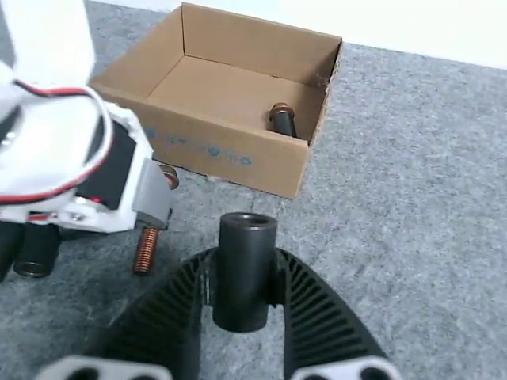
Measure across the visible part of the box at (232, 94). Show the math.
Real span ≈ 16.8 cm
Endpoints: (114, 62), (320, 119)
Span in pixels = √((320 - 114)² + (119 - 62)²) = 214 px
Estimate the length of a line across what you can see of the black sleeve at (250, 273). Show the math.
Real span ≈ 2.2 cm
Endpoints: (210, 265), (274, 278)
Span in pixels = √((274 - 210)² + (278 - 265)²) = 65 px
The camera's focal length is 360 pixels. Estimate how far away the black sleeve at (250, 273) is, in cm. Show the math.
Depth = focal length · real span / span in pixels = 360 · 2.2 / 65 = 12.2 cm
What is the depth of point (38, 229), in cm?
20.2
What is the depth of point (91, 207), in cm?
13.5
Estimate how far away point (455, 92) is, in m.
0.36
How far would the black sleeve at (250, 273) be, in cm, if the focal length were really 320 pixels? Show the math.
Depth = focal length · real span / span in pixels = 320 · 2.2 / 65 = 10.8 cm
